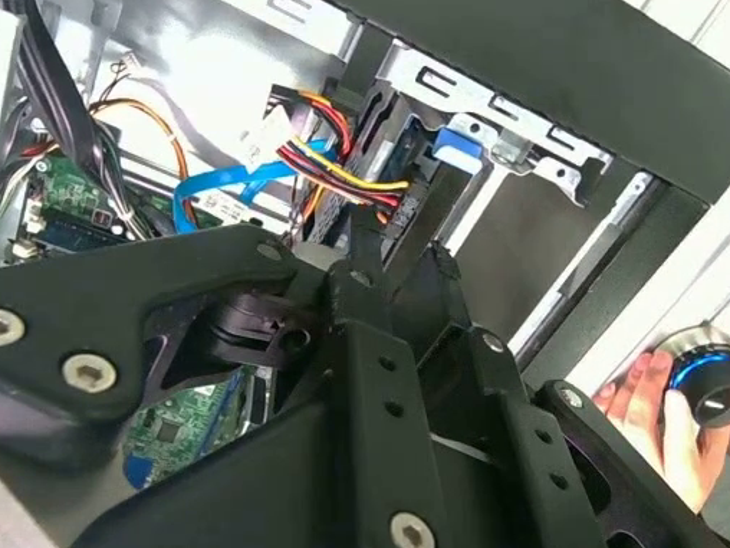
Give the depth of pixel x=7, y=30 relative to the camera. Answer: 16.0 centimeters.
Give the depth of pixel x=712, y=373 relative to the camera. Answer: 41.8 centimeters.
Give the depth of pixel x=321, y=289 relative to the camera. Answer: 11.5 centimeters.
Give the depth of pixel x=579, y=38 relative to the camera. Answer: 16.3 centimeters.
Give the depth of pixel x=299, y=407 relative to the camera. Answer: 8.4 centimeters.
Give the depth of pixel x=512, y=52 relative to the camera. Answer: 16.4 centimeters.
